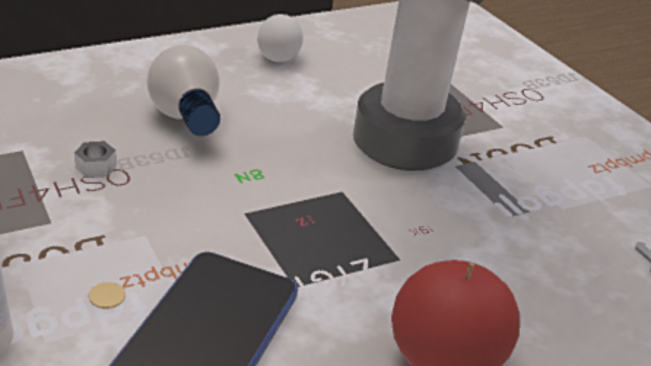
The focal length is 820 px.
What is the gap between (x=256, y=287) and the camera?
0.483m

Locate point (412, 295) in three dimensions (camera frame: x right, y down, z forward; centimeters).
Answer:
(4.5, 5.9, 43.1)

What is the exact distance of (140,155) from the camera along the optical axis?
596mm

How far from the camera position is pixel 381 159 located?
2.009ft

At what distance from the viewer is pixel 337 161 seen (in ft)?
2.024

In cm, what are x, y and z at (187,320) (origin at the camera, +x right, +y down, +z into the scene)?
(-7.8, 7.7, 45.5)

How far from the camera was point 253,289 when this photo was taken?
482 mm

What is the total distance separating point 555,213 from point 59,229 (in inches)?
13.32

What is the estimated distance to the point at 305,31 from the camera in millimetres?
789

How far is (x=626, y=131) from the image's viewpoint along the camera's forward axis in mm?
694

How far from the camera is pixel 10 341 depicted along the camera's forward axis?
0.435 m

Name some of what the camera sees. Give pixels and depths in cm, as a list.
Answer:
- nut (95, 159): 56.2 cm
- coin (107, 295): 47.2 cm
